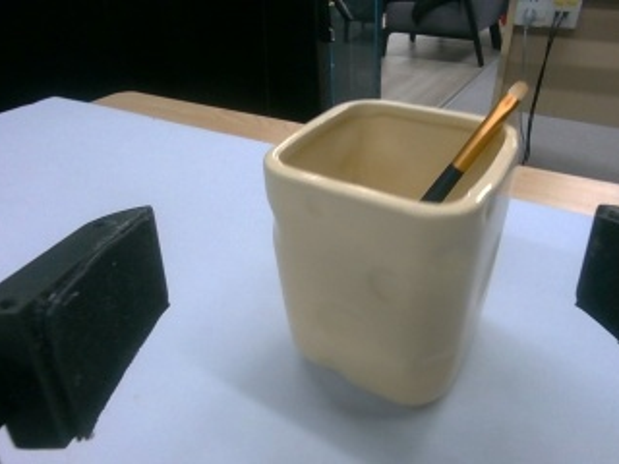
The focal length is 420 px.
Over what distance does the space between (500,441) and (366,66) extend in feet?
6.813

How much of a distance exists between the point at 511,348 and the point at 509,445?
5.3 centimetres

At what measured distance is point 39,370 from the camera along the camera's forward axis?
6.1cm

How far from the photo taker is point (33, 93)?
1.099 m

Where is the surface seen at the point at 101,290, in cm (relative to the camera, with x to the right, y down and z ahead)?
(-3.4, 1.0, 7.2)

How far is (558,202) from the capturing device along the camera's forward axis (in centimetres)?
35.2

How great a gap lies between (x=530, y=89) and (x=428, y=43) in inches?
103.44

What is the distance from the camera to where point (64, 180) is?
0.407 m

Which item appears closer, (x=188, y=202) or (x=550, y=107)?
(x=188, y=202)

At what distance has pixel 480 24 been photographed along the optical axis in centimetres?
301.7

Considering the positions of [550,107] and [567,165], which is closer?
[550,107]

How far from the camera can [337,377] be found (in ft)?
0.678

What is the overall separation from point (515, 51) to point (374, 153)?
136.7 cm

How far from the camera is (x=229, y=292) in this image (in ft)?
0.866

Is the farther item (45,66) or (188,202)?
(45,66)

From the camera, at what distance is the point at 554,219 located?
0.969 ft

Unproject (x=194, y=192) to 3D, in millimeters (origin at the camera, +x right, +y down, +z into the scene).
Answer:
(-98, -34, 369)

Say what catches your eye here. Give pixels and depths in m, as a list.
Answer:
- cup (393, 261): 0.144 m
- brush (472, 145): 0.170 m
